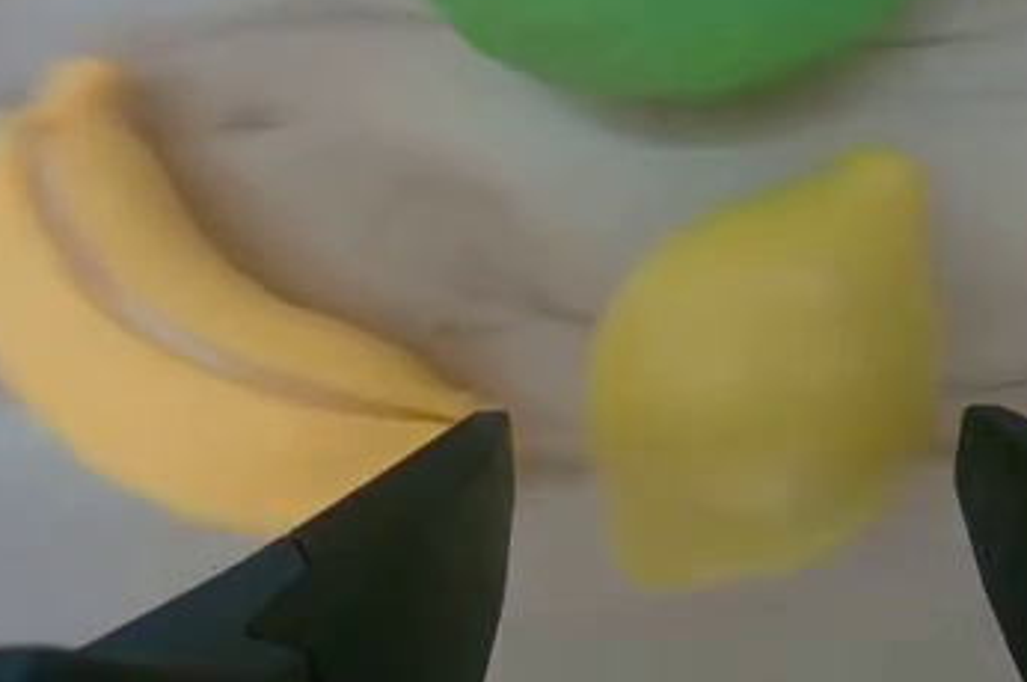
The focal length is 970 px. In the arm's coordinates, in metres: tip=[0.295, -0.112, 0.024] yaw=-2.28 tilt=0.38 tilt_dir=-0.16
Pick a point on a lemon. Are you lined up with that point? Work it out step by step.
Lemon: at (770, 360)
Going straight down, the gripper lands at: (745, 438)
Error right in the image ≈ 0.004 m
Error up in the image ≈ 0.010 m
Image right, in the arm's axes = (cos(yaw), sin(yaw)) = (cos(-2.28), sin(-2.28)) = (-0.651, -0.759)
Image up, in the arm's axes = (-sin(yaw), cos(yaw)) = (0.759, -0.651)
Move = error right × image right + error up × image up = 0.004 × (-0.651, -0.759) + 0.010 × (0.759, -0.651) = (0.005, -0.010) m
Target = tip + move = (0.295, -0.112) + (0.005, -0.010) = (0.300, -0.122) m
Distance to move = √(0.005² + (-0.010)²) = 0.011 m
Lined up (within 0.02 m)? 0.011 < 0.02, so yes
